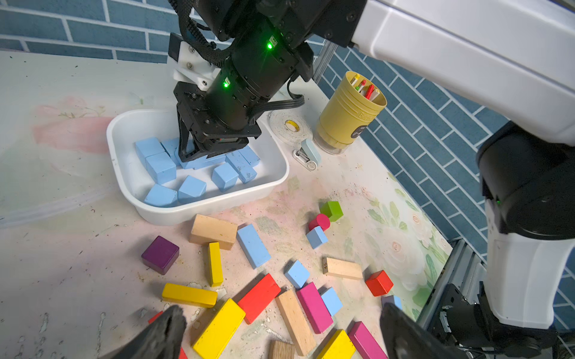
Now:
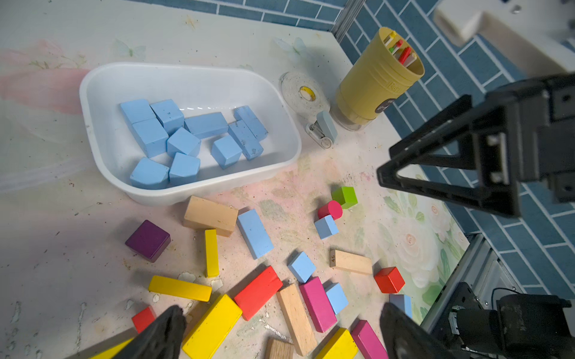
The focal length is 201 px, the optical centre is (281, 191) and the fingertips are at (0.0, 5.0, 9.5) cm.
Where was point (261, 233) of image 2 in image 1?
[258, 245]
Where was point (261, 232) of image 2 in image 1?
[259, 244]
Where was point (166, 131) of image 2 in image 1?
[174, 162]
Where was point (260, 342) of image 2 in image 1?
[263, 345]
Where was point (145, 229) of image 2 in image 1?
[158, 243]
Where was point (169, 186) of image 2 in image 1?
[180, 204]
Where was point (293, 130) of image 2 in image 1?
[282, 156]
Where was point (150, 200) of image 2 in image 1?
[162, 218]
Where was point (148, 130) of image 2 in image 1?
[158, 162]
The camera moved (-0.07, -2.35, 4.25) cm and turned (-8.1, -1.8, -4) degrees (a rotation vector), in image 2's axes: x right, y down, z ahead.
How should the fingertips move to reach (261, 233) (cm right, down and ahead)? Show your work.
In image 1: (258, 245)
Lens distortion: small, but non-square pixels can throw off triangulation
Depth by eye ≈ 27.7 cm
Right of the camera ≈ -2.7 cm
Down from the camera ≈ 5.3 cm
From the fingertips = (right, down, depth) − fingertips = (-2.7, 5.3, 27.7) − (0.0, 5.0, 9.5) = (-2.7, 0.3, 18.2) cm
If I closed now, would that point be between the fingertips? no
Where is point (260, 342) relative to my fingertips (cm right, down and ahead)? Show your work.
In image 1: (263, 345)
Lens distortion: small
With the camera's turn undone = (263, 345) rotated by (8.1, 1.8, 4) degrees = (262, 303)
Shift in y = 303 − 342 = -39 px
Pixels from centre = 303 − 191 = 112 px
Depth = (focal length × move down − pixels from centre × move ahead) / shift = (201 × (-2.35) − 112 × 4.25) / (-39) = (-472.35 − 476) / (-39) = -948.35 / (-39) = 24.3 cm
Right of the camera ≈ -2.5 cm
Down from the camera ≈ 16.9 cm
From the fingertips = (right, down, depth) − fingertips = (-2.5, 16.9, 24.3) − (0.0, 5.0, 9.5) = (-2.5, 11.9, 14.8) cm
If I closed now, would that point be between the fingertips? no
